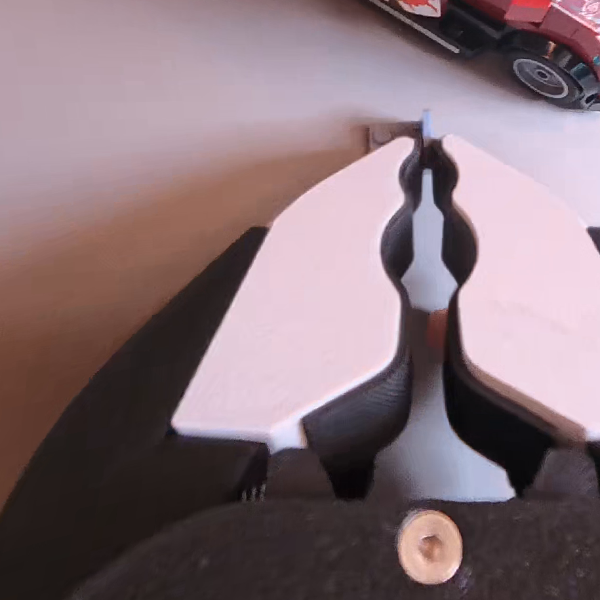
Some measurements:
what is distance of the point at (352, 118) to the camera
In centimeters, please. Around 15.1cm.
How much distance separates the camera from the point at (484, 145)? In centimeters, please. Around 14.4cm.
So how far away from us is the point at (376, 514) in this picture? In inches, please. Around 2.3in.
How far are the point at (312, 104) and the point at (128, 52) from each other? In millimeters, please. Around 57mm.
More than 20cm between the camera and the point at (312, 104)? No.
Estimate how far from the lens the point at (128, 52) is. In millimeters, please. Around 161mm.
